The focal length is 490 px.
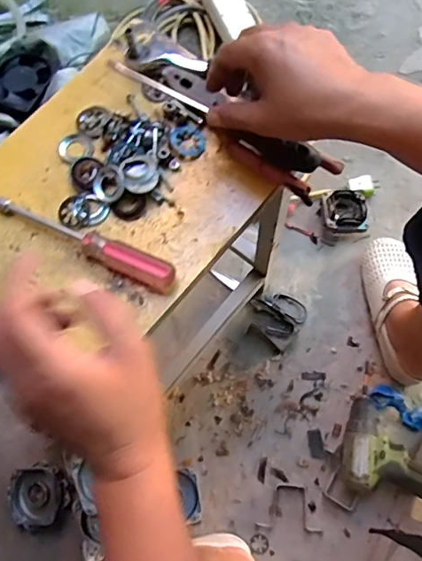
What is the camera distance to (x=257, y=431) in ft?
2.668

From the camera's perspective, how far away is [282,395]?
2.685 ft

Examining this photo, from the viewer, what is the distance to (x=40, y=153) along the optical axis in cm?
47.2

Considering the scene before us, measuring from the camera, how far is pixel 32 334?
0.272 meters

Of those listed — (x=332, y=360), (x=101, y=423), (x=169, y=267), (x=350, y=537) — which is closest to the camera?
(x=101, y=423)

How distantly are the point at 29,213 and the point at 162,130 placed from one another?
146mm

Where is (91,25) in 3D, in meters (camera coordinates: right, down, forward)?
(-0.226, -0.484, 0.944)

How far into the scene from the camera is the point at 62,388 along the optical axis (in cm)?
27.2

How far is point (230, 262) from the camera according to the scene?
889mm

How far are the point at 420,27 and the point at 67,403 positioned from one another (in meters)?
1.076

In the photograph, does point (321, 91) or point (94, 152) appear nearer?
point (321, 91)

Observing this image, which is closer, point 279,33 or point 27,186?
point 279,33

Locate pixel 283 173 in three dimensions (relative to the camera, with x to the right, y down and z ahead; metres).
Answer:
(0.064, -0.095, 0.441)

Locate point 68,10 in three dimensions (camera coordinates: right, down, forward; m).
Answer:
(-0.313, -0.595, 1.097)

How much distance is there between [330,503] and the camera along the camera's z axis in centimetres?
76.6

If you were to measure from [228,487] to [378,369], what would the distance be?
31.8 cm

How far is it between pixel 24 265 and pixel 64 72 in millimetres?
574

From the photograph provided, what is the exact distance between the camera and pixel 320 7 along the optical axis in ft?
3.497

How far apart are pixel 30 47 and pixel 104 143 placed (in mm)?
572

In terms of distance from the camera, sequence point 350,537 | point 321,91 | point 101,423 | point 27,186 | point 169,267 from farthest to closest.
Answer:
point 350,537, point 27,186, point 169,267, point 321,91, point 101,423

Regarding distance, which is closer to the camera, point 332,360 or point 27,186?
point 27,186

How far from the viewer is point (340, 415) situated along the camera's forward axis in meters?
0.806

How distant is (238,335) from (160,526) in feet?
1.854
